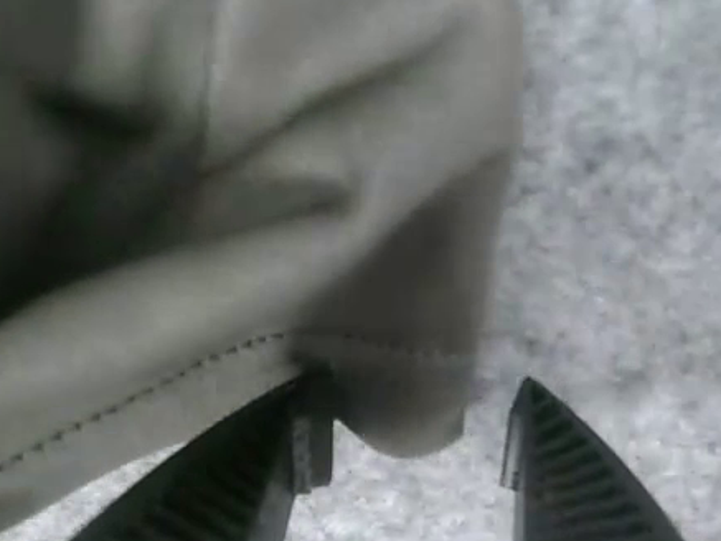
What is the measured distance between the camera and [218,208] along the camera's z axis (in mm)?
106

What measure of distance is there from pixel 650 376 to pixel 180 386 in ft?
0.246

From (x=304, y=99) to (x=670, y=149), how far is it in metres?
0.050

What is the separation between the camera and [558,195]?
0.105 meters

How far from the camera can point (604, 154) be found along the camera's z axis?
10.2 cm

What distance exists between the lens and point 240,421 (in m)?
0.113

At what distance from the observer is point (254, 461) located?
106 mm

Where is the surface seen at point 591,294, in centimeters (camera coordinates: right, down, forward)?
(3.5, 0.4, 11.3)

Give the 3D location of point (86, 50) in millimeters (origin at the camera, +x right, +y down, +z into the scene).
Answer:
(-35, -28, 96)

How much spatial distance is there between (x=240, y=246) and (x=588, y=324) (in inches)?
2.16

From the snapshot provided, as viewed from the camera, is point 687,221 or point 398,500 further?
point 398,500

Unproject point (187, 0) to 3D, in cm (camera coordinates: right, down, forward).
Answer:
(-2.1, -3.3, 9.3)

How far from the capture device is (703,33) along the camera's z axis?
93mm

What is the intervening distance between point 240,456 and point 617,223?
6.4 cm

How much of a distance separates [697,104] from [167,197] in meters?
0.074

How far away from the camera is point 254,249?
10.5cm

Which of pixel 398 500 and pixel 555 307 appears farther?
pixel 398 500

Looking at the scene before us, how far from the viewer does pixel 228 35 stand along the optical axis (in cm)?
9.4

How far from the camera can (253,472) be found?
0.104m

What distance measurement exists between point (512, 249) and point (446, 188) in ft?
0.050

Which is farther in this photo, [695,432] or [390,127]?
[695,432]
